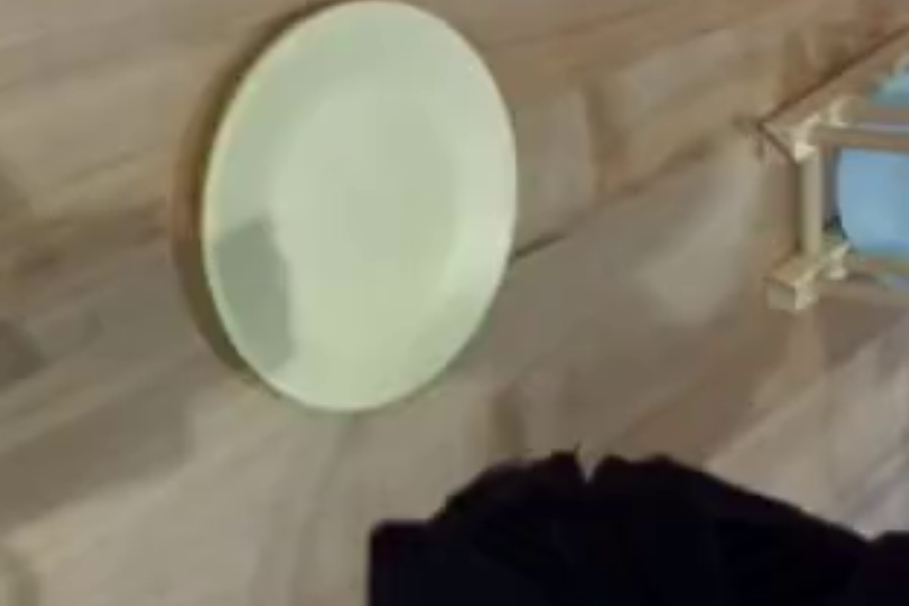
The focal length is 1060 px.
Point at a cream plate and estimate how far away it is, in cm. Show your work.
Position in the image: (356, 234)
Edges: (358, 1), (358, 409)
Apparent span = 409 - 1 = 408 px
True span ≈ 11.6 cm
Depth = focal length × true span / apparent span = 1060 × 11.6 / 408 = 30.1 cm
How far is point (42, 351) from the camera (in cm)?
25.9
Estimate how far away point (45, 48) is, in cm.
24.1
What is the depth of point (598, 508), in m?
0.17
